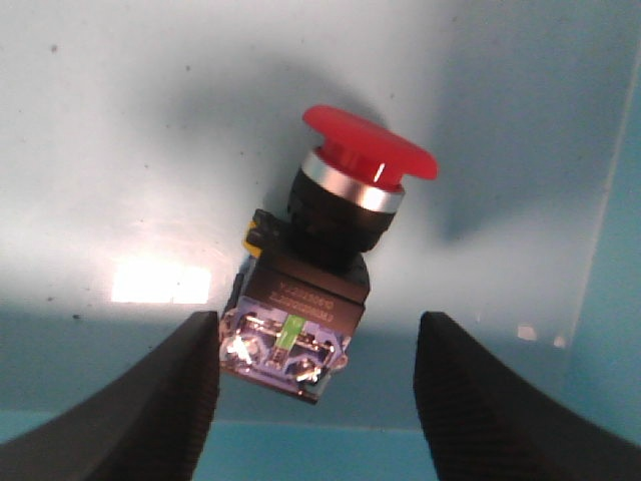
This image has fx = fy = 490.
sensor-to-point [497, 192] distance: 165 millimeters
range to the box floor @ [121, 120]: 154 millimeters
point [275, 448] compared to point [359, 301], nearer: point [359, 301]
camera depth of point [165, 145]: 156 millimeters
